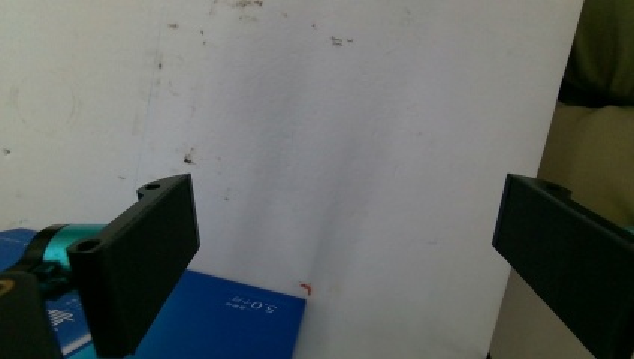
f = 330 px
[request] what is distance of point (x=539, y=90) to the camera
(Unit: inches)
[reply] It's roughly 9.1 in from the lens.
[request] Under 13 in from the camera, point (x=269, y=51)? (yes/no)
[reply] yes
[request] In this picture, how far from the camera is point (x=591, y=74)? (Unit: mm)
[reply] About 393 mm from the camera.
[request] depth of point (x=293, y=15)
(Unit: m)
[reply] Approximately 0.240 m.
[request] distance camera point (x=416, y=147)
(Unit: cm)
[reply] It's roughly 23.9 cm from the lens.
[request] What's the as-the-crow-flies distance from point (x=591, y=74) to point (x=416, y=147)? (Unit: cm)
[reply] Somewhere around 32.2 cm.
